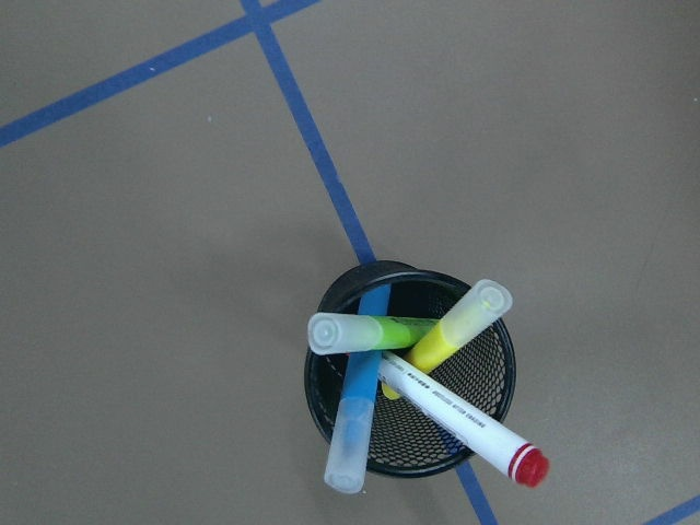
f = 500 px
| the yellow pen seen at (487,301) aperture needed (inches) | 0.6 |
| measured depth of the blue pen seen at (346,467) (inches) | 7.6 |
